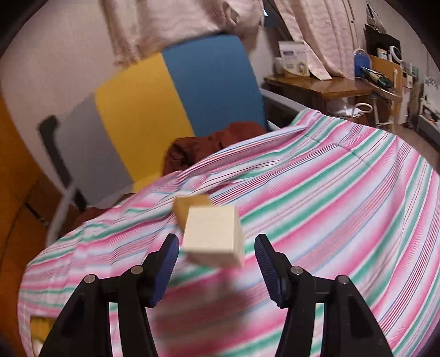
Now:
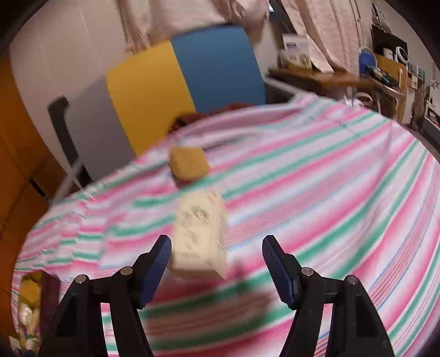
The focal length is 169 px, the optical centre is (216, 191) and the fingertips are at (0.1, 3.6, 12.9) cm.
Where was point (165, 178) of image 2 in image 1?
[171, 227]
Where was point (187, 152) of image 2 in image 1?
[192, 202]
